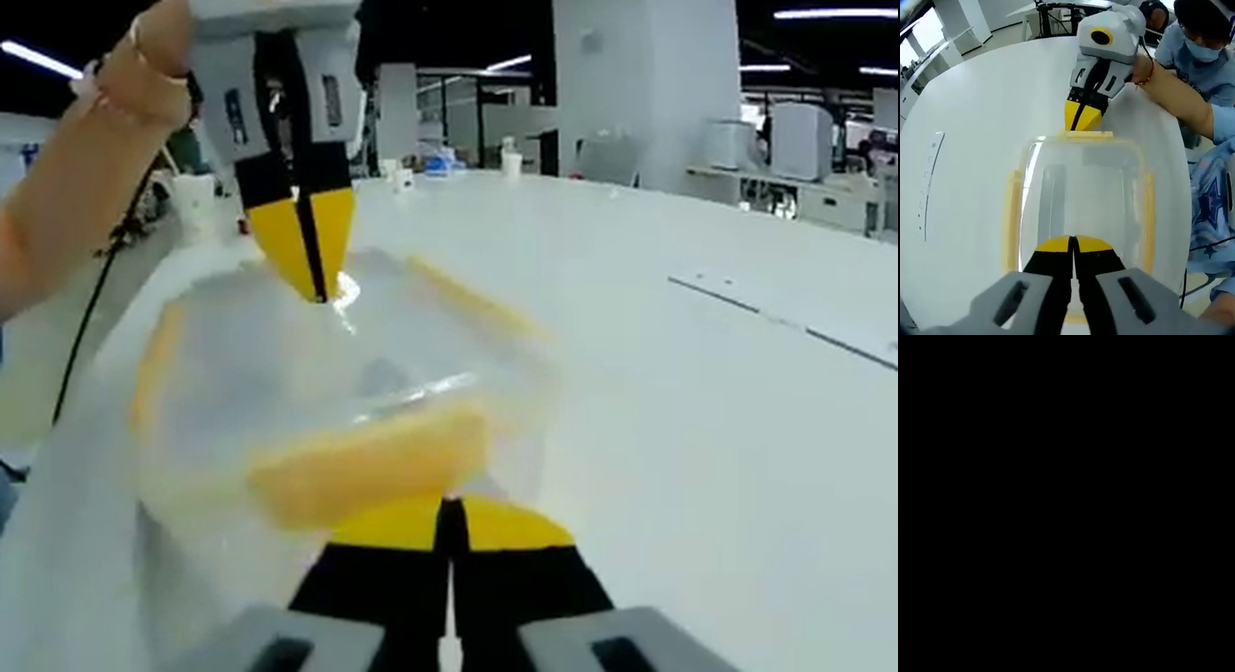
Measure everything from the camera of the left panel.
Of the surface at (93, 497) and the surface at (690, 131), the one in front from the camera's view is the surface at (93, 497).
Of the surface at (556, 435) and the surface at (110, 614), the one in front from the camera's view is the surface at (110, 614).
Of the surface at (210, 94) and the surface at (49, 231), the one in front from the camera's view is the surface at (210, 94).
The z-distance from the camera to the surface at (464, 186) is 1387 mm.
The distance of the surface at (110, 614) from the surface at (49, 231) is about 252 mm.
The segment joining the surface at (464, 186) and the surface at (93, 497) has a length of 1341 mm.
